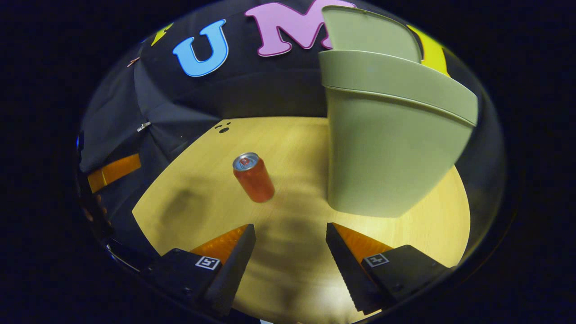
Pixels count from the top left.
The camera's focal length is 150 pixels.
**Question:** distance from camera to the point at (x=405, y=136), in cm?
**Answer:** 10.7

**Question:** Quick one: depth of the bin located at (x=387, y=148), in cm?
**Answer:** 12.8

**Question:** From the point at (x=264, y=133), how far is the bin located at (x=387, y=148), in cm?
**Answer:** 48.2

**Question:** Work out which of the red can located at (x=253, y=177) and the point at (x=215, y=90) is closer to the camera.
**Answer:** red can located at (x=253, y=177)

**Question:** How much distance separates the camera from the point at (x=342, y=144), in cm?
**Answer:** 15.5

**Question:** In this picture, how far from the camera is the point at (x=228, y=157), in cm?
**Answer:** 48.1

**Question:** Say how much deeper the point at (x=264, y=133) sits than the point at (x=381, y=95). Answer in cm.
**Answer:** 46.2

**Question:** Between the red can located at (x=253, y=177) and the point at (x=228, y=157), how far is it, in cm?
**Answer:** 27.3

